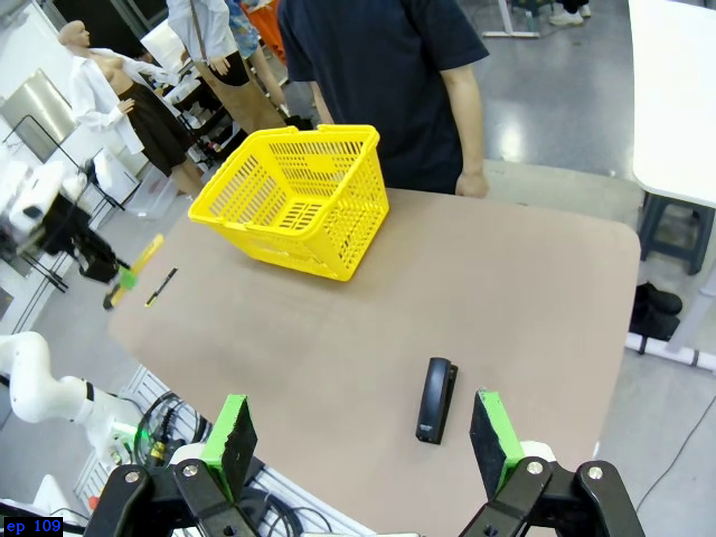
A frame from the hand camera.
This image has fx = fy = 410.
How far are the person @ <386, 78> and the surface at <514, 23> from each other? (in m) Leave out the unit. 3.037
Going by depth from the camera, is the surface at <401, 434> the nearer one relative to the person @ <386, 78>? Yes
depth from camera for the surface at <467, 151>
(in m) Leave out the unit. 0.907
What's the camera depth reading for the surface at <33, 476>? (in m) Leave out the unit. 2.118
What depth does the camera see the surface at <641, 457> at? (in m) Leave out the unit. 1.023
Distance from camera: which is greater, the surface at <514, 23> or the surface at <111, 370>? surface at <514, 23>
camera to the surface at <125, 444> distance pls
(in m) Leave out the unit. 0.880
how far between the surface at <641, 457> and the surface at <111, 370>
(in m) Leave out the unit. 2.934
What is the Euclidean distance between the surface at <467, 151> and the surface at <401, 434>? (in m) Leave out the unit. 0.662
